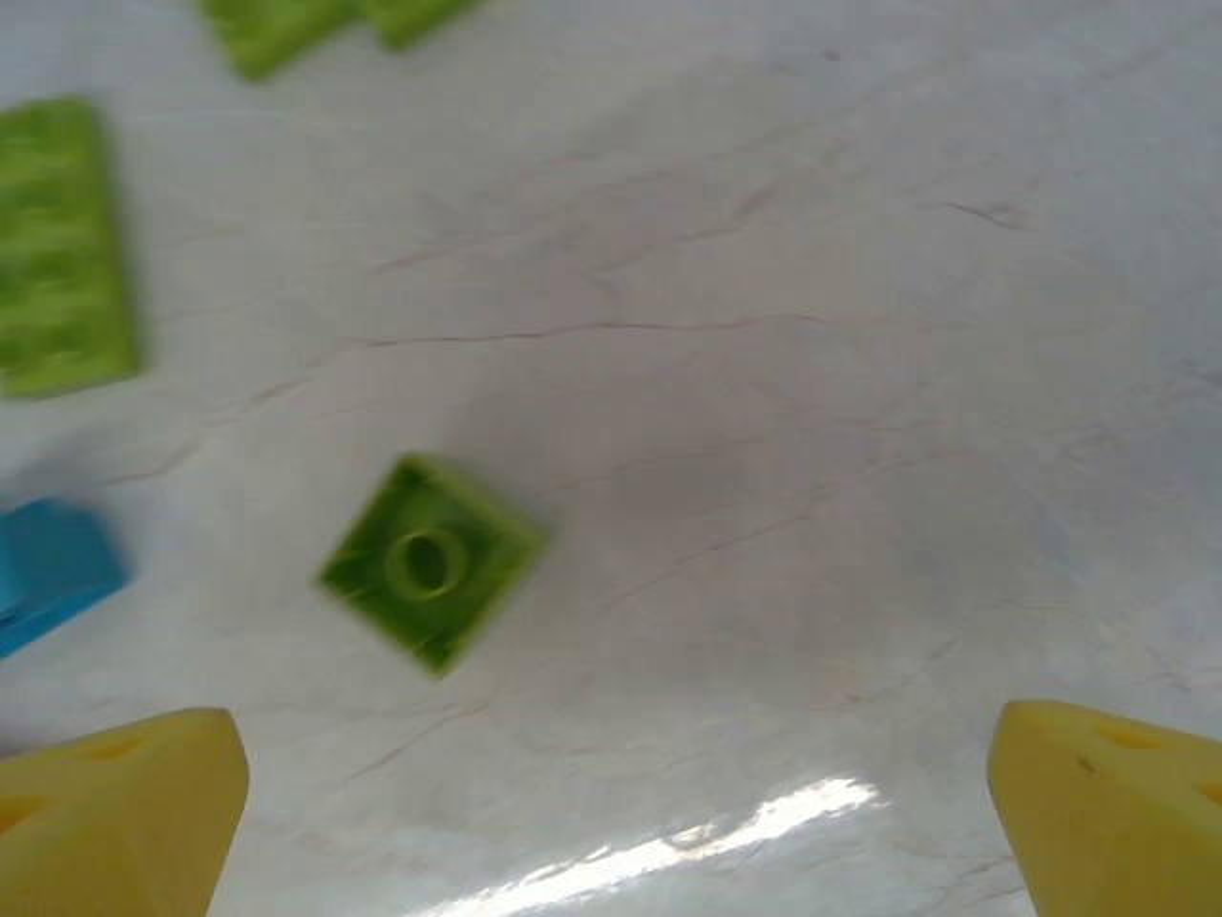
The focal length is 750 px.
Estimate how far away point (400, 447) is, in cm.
16.6
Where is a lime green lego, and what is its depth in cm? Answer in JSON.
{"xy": [65, 319], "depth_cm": 16.3}
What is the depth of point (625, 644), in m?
0.160
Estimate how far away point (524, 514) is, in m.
0.163
